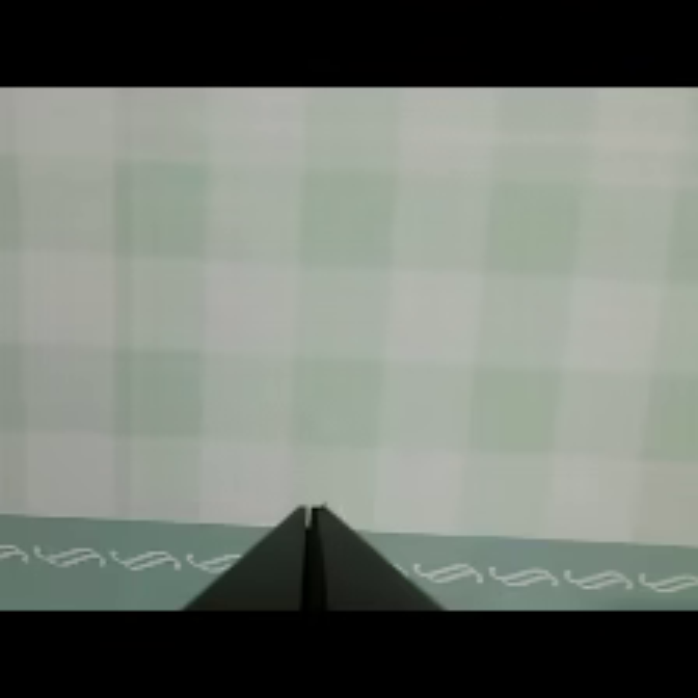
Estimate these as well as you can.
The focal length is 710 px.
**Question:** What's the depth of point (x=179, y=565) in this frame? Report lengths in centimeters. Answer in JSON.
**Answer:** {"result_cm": 34.1}

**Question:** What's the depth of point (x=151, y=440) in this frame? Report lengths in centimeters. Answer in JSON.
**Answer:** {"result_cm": 33.0}

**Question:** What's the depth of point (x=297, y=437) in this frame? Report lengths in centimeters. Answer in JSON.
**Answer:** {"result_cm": 33.1}

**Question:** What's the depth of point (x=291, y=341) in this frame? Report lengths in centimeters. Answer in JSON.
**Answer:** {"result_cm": 32.3}

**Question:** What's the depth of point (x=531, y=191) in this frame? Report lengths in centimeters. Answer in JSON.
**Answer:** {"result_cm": 31.3}

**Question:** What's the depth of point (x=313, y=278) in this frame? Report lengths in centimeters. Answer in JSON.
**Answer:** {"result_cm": 31.8}

